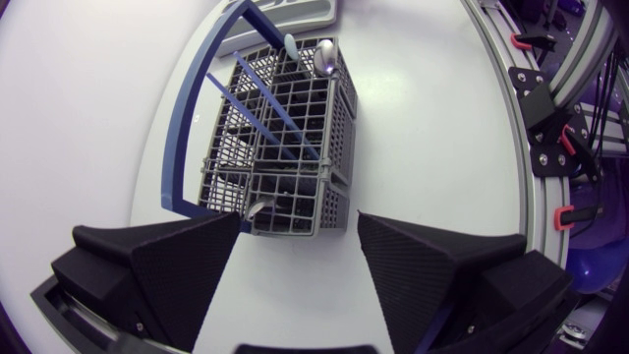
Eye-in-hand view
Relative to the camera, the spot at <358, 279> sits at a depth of 9.8 inches.
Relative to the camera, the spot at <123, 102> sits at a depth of 19.6 inches.
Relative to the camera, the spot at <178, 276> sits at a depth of 2.1 inches.
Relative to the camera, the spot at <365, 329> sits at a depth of 8.7 inches.
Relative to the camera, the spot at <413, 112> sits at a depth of 11.2 inches.
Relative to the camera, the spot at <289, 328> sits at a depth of 10.2 inches.
